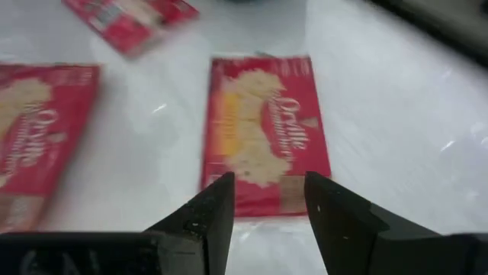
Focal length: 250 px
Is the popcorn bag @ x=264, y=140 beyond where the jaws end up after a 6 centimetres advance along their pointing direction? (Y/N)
Y

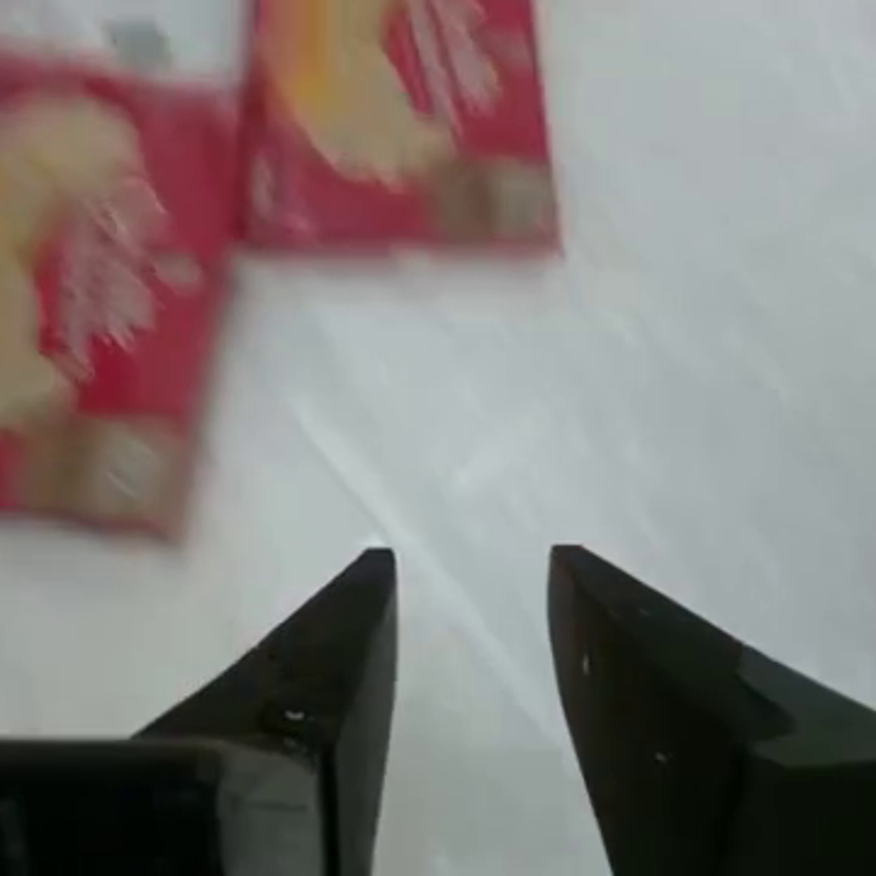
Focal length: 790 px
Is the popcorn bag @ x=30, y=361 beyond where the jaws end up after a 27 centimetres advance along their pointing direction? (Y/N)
N

